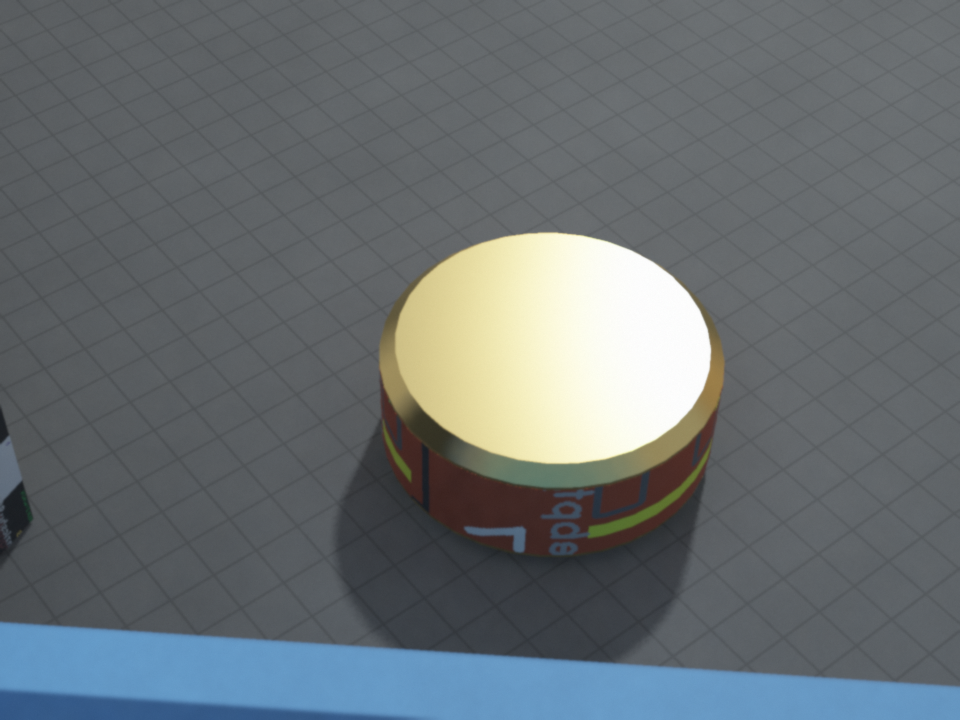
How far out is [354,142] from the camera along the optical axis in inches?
20.36

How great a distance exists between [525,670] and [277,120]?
1.163 feet

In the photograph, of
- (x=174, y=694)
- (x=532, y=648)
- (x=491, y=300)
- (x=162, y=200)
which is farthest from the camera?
(x=162, y=200)

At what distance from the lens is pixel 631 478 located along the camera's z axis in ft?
1.285

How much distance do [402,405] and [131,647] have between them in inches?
8.27

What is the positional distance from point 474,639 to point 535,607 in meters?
0.017

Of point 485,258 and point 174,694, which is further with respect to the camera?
point 485,258

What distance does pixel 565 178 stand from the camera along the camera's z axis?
1.665 feet

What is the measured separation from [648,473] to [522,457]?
0.030m

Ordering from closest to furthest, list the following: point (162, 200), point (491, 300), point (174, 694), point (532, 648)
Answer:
1. point (174, 694)
2. point (532, 648)
3. point (491, 300)
4. point (162, 200)

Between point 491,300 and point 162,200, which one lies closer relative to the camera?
point 491,300

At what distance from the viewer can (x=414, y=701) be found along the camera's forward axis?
0.190 metres

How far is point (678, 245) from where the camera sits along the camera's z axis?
1.603 ft

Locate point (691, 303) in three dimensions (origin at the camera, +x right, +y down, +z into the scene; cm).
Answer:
(5.3, -1.4, 42.3)

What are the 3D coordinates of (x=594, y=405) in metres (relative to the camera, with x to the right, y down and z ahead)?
(0.027, 0.011, 0.400)

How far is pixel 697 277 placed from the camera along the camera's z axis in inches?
18.89

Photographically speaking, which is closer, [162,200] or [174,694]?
[174,694]

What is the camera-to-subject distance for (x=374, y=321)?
466 millimetres

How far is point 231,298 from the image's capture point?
47.1 centimetres

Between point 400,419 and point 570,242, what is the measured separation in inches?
2.79

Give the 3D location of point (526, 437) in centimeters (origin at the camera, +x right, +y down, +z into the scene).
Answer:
(1.1, 1.8, 39.3)

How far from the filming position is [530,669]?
0.193m

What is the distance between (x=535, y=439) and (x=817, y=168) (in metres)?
0.168
